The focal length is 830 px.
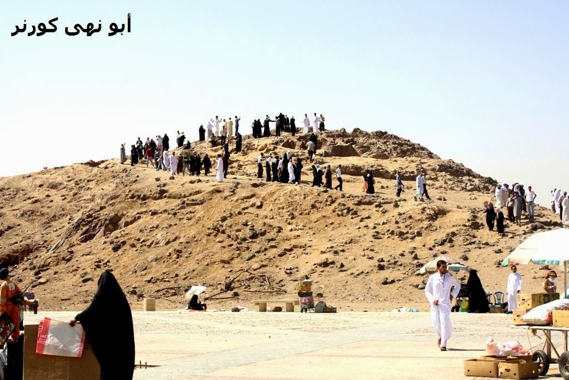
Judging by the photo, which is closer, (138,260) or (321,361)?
(321,361)

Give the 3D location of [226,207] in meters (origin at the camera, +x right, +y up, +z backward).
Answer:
(-2.57, -0.79, -36.94)

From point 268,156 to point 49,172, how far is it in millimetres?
14698

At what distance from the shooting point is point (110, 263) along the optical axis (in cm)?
3581

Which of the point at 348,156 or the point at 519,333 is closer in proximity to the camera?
the point at 519,333

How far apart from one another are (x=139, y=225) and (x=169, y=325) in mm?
18558

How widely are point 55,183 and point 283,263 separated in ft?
67.8

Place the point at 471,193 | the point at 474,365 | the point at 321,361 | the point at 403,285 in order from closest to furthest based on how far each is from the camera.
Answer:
1. the point at 474,365
2. the point at 321,361
3. the point at 403,285
4. the point at 471,193

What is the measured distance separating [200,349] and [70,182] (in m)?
36.1

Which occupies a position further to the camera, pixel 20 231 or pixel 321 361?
pixel 20 231

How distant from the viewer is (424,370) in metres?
10.8

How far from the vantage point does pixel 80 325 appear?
27.6 feet

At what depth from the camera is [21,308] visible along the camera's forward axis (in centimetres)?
1191

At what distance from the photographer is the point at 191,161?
1694 inches

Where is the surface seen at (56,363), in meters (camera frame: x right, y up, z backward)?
(-2.30, -1.75, -8.42)

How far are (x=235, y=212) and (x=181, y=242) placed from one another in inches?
108

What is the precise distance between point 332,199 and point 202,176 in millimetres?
8681

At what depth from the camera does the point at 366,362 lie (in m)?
11.8

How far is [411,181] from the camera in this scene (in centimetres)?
4362

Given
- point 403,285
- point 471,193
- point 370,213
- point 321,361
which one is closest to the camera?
point 321,361

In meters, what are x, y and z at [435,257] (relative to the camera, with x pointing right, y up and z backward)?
(5.54, -2.47, -30.59)

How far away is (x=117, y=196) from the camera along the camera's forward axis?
41.8m

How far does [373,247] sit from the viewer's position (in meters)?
32.5
